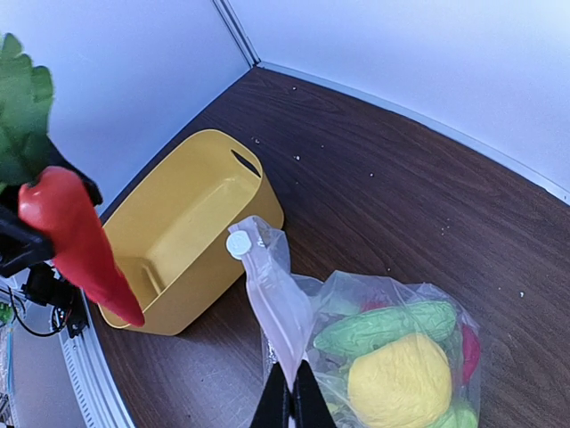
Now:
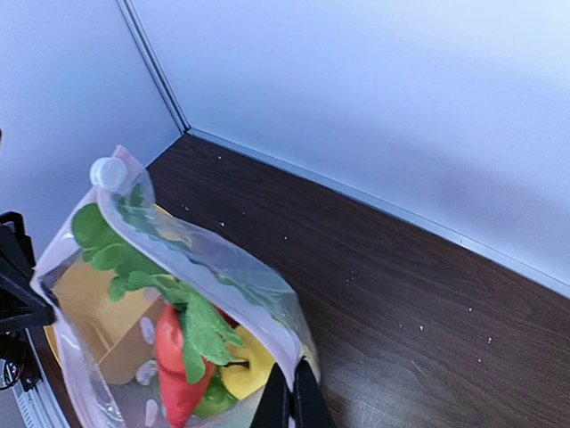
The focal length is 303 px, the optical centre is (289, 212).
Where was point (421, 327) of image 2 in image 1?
[522, 294]
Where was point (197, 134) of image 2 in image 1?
[268, 66]
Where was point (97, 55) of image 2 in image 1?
out of view
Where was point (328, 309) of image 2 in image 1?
[418, 261]
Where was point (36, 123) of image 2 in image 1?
[89, 58]
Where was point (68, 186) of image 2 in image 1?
[126, 123]
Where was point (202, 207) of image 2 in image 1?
[275, 139]
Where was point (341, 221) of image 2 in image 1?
[435, 160]
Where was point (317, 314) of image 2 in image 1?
[406, 266]
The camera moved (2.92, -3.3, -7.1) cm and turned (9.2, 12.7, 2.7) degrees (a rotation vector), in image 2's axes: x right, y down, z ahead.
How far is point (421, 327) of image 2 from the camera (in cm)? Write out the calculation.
Same point in image 1: (522, 294)
Lens distortion: too large to triangulate
Depth by eye ≈ 39.8 cm
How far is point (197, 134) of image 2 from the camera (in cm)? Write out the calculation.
Same point in image 1: (268, 66)
Lens distortion: too large to triangulate
Depth by eye ≈ 83.5 cm
